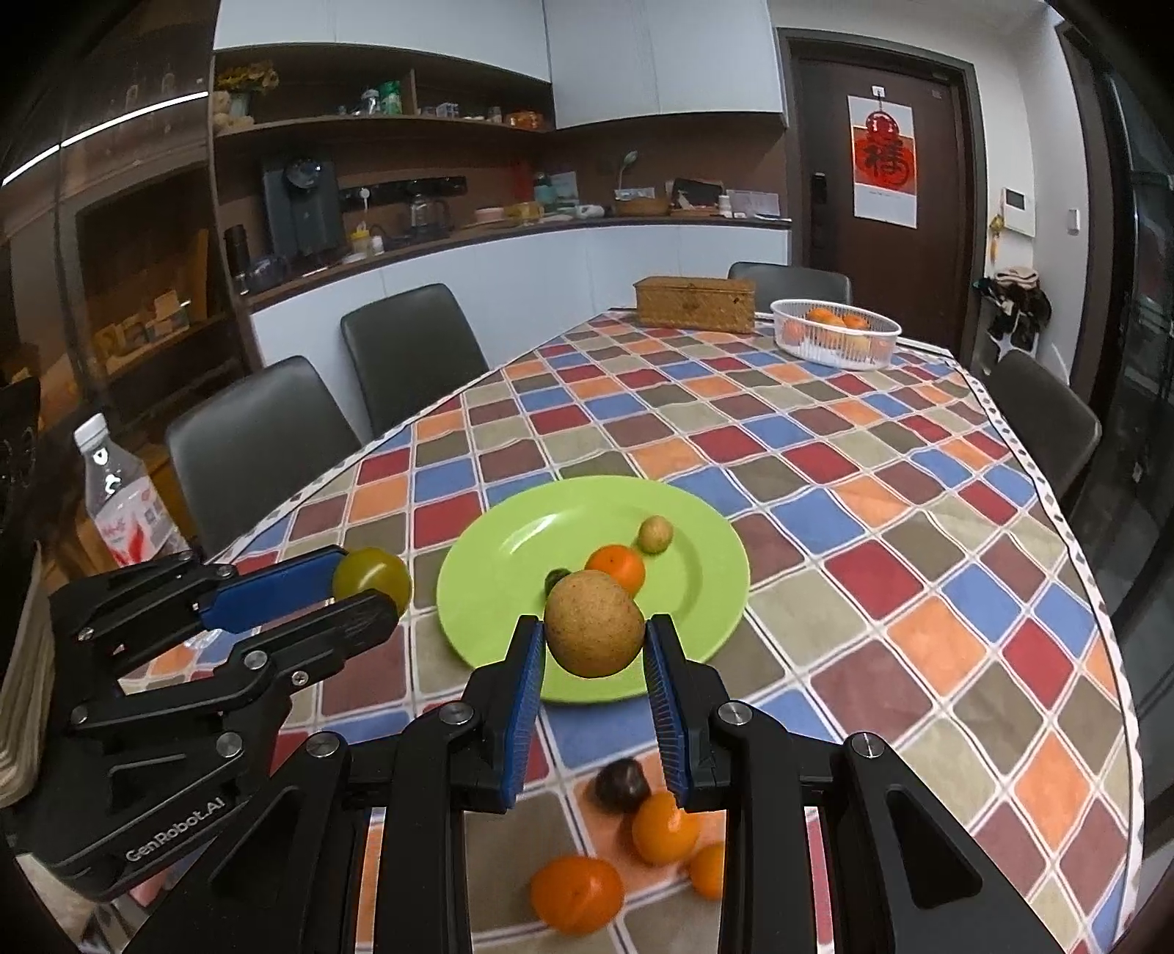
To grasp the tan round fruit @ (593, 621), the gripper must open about 2.5 centimetres.
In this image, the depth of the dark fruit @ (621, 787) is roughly 18.4 centimetres.
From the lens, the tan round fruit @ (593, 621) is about 11.2 centimetres away.
